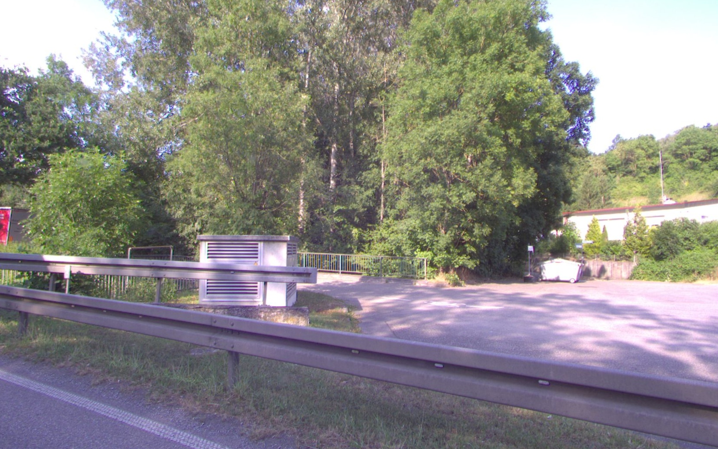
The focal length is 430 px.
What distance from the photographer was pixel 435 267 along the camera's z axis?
21555mm

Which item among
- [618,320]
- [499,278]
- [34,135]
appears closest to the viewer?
[618,320]

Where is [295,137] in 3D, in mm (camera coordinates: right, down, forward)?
(-2003, -2640, 13434)

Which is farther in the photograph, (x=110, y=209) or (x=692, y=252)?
(x=692, y=252)

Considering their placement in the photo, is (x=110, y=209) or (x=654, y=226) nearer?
(x=110, y=209)

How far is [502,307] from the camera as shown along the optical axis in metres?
13.8

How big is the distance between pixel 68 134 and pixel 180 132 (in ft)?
41.1

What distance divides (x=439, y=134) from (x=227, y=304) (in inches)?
470

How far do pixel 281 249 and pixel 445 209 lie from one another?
1163 centimetres

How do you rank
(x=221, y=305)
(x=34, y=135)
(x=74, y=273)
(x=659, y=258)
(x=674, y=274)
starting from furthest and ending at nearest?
(x=659, y=258)
(x=674, y=274)
(x=34, y=135)
(x=221, y=305)
(x=74, y=273)

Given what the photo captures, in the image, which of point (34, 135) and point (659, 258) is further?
point (659, 258)

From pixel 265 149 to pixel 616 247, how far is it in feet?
138

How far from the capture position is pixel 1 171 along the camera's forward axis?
763 inches

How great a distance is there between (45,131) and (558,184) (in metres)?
27.1

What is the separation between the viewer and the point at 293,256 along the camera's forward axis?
11.5 metres

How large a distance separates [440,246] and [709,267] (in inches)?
1128

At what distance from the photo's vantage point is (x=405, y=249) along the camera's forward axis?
23057 mm

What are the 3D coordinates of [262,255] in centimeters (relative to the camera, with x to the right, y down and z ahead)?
(-226, 70, 987)

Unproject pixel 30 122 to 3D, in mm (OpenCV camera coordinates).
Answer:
(-17333, -5189, 22078)

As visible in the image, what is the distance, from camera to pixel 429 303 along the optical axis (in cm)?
1440

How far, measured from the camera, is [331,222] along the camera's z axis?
100 ft

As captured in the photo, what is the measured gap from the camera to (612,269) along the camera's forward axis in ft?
141

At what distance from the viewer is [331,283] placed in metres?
19.9
